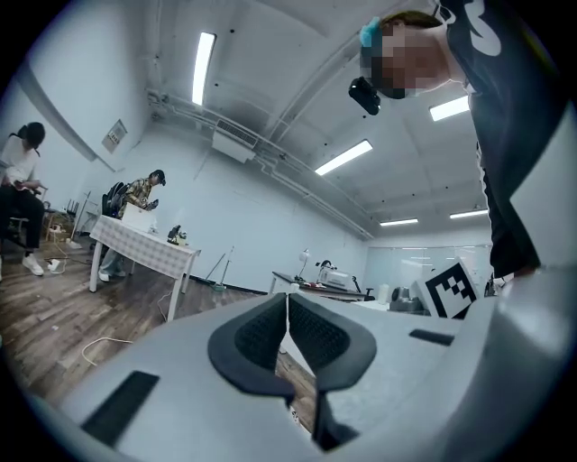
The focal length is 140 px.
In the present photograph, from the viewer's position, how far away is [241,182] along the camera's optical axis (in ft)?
10.246

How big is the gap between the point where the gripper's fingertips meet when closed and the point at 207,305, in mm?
2179

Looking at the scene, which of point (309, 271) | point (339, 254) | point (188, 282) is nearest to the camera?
point (188, 282)

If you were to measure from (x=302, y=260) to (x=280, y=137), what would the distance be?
2656 millimetres

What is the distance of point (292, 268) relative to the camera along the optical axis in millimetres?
3639

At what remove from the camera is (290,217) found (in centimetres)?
376.1

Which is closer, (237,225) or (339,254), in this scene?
(237,225)

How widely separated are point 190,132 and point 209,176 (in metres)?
1.320

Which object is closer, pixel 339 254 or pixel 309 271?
pixel 309 271

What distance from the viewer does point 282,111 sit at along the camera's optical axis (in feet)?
6.999

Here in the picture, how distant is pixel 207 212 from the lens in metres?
2.701

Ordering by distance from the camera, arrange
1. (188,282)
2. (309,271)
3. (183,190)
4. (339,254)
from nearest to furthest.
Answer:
(188,282) → (183,190) → (309,271) → (339,254)

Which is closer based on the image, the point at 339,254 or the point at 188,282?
the point at 188,282

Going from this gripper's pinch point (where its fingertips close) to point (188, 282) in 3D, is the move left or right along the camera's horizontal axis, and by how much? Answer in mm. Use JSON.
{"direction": "left", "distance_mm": 1858}

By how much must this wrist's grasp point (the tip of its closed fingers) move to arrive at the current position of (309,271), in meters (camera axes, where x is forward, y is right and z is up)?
(3.804, 0.684, -1.230)

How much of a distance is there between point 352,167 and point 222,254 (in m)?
3.893

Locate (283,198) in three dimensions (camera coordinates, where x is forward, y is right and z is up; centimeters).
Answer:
(368.9, -8.0, 80.7)

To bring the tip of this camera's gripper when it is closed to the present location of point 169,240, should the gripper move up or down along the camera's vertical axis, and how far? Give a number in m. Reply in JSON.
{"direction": "down", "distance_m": 0.074}

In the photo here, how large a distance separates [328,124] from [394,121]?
1272 mm

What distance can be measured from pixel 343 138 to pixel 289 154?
1.254 meters

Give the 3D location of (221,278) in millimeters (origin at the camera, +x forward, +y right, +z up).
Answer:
(2728, -1433, -1107)

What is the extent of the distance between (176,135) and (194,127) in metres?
0.487

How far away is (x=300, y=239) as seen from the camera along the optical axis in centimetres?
385.8

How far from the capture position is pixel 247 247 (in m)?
3.094

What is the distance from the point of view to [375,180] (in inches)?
132.99

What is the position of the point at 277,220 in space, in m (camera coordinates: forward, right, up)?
(3.538, -0.242, 0.199)

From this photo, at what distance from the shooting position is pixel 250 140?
2406 millimetres
